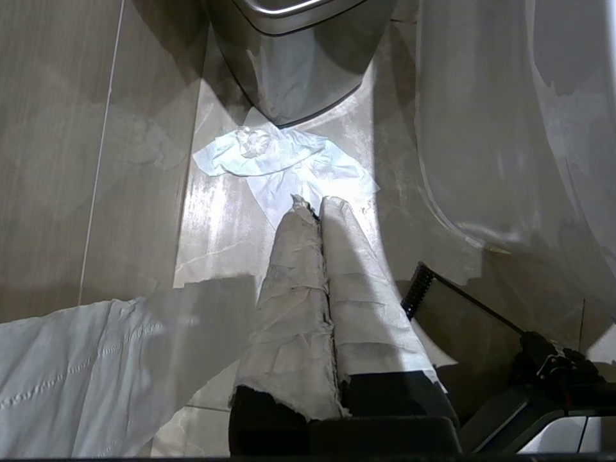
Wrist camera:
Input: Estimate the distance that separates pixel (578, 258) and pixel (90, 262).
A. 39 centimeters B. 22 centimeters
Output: A. 39 centimeters
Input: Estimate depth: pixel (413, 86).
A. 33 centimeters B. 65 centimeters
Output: B. 65 centimeters
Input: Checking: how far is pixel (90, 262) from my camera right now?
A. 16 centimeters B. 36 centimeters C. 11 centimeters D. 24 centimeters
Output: B. 36 centimeters
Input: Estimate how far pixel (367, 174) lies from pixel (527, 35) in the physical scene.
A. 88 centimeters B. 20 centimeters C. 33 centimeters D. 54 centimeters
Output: C. 33 centimeters
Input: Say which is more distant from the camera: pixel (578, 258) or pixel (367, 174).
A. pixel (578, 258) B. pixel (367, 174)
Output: B. pixel (367, 174)
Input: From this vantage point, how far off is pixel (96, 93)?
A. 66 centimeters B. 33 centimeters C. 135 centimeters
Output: B. 33 centimeters
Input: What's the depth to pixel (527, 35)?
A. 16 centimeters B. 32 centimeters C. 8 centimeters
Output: B. 32 centimeters
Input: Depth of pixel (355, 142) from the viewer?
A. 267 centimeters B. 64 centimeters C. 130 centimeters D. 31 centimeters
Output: B. 64 centimeters
